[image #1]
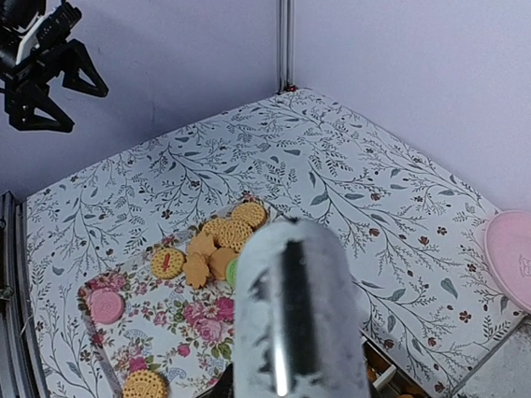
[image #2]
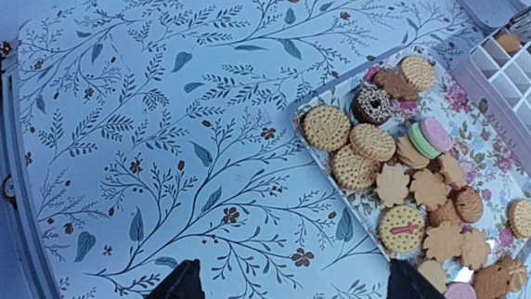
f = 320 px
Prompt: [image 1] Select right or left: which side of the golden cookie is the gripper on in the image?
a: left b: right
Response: b

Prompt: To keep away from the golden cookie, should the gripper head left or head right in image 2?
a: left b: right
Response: a

